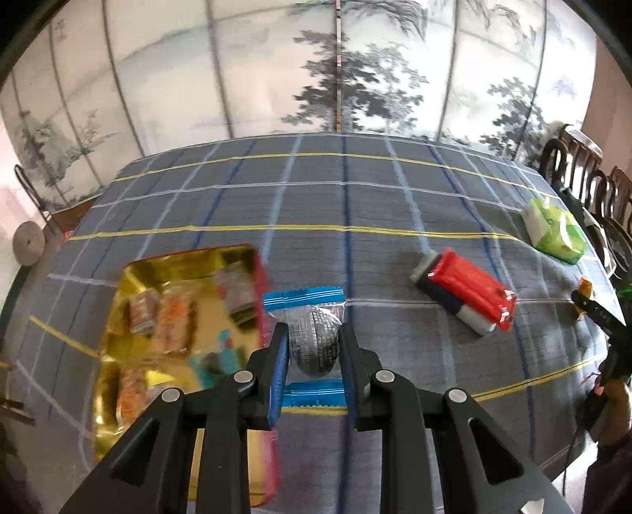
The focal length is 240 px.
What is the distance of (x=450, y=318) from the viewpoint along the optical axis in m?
0.232

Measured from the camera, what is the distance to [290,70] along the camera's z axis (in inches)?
27.83

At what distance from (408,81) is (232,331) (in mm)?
1066

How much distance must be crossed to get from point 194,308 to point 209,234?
0.120 meters

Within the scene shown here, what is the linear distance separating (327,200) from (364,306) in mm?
181

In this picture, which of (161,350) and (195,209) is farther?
(195,209)

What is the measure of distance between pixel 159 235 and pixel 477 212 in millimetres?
523

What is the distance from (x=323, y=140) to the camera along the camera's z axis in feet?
1.618

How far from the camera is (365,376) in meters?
0.074

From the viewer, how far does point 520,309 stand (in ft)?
0.742

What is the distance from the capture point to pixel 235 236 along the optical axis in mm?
315

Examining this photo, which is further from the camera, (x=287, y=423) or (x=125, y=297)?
(x=125, y=297)

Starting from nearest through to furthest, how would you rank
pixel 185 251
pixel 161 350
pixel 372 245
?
1. pixel 161 350
2. pixel 185 251
3. pixel 372 245

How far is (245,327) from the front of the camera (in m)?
0.235

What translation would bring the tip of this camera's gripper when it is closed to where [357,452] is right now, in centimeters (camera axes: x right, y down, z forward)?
(3.5, 11.7, 2.6)

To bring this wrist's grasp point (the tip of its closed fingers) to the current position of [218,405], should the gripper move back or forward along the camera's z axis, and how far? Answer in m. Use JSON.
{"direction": "back", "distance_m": 0.072}

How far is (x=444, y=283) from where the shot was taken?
0.758 ft

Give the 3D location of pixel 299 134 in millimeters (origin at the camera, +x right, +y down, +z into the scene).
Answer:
(-37, -321, 521)

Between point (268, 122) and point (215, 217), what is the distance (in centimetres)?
79.2

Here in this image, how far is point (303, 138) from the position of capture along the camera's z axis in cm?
50.5

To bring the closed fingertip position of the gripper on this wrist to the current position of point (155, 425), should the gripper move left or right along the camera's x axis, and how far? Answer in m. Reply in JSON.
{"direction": "left", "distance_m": 0.047}

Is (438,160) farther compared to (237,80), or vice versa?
(237,80)

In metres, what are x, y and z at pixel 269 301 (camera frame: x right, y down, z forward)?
(-0.024, 0.018, 0.126)

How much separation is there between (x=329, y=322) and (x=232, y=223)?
0.263 meters

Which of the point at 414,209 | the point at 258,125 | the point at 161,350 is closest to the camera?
the point at 161,350

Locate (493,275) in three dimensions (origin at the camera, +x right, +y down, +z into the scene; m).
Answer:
(0.238, 0.009, 0.260)

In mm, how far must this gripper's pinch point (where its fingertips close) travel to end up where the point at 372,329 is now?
117
